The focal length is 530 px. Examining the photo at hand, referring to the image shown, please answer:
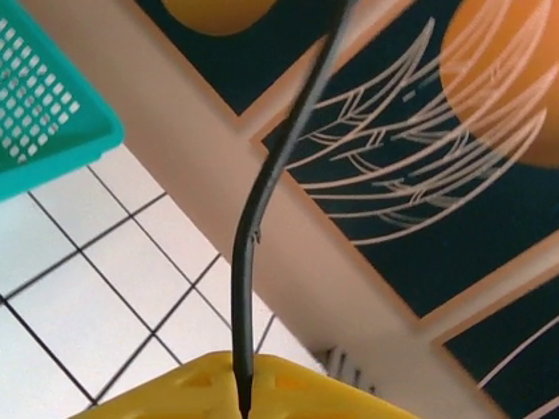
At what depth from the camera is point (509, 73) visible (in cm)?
59.3

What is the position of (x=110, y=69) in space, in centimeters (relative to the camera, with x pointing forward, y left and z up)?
(68.4, 22.8, 18.9)

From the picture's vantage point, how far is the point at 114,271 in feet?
1.57

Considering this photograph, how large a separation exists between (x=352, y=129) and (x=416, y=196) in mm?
113

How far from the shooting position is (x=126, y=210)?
21.73 inches

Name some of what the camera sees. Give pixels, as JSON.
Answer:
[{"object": "black cable", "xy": [264, 203]}]

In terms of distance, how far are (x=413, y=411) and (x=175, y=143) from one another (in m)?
0.48

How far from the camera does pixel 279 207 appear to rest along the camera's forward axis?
0.69 metres

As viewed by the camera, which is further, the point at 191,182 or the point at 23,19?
the point at 191,182

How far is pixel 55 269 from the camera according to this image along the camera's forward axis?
1.384ft

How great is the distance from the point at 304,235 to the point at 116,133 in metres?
0.34

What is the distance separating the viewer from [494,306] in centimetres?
67.4

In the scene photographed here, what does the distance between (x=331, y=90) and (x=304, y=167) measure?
10.1 centimetres

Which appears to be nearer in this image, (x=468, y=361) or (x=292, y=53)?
(x=292, y=53)

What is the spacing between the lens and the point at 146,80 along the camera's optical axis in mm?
680

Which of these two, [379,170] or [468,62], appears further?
[379,170]

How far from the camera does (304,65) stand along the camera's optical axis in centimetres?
63.7

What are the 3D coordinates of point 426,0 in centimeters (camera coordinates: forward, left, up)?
(58.8, -16.2, 23.2)
